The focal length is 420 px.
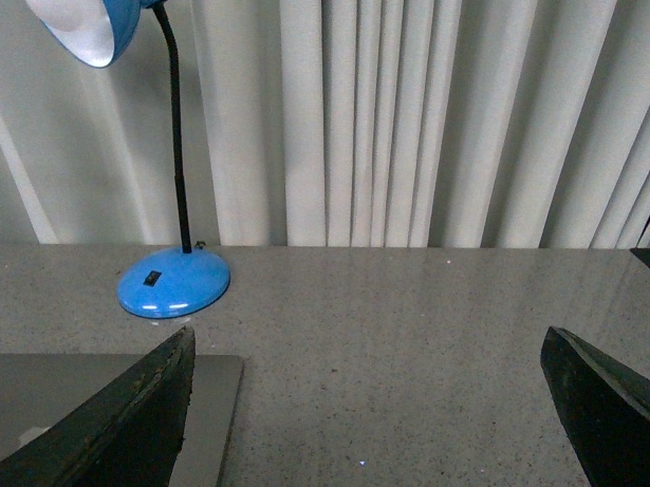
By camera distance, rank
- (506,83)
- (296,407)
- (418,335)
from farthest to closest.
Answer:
(506,83) > (418,335) > (296,407)

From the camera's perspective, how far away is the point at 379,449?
0.350 metres

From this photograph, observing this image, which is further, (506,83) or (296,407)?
(506,83)

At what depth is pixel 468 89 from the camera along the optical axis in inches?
21.37

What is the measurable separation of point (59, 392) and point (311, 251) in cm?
35.1

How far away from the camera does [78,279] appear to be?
1.847 feet

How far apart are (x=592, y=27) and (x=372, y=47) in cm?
25.4

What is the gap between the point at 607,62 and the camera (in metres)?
0.522

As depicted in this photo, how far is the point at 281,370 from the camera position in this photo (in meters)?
0.426

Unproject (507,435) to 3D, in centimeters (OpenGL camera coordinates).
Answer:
(15.9, -16.8, -36.2)

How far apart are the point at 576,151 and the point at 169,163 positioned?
1.887 ft

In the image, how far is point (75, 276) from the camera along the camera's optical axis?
0.570 metres

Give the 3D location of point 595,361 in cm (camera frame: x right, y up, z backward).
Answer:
(5.6, -2.5, -8.6)

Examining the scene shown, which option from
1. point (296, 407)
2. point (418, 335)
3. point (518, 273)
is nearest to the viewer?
point (296, 407)

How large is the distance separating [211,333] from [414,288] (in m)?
0.258

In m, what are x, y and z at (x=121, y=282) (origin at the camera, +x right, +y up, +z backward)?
(-0.259, -0.050, -0.533)

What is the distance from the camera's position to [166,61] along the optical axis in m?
0.525

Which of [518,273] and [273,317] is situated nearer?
[273,317]

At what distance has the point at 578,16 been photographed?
0.483m

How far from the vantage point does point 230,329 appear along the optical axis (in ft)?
1.569

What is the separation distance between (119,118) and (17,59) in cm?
13.3

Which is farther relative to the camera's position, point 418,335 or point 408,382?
point 418,335

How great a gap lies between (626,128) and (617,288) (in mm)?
209
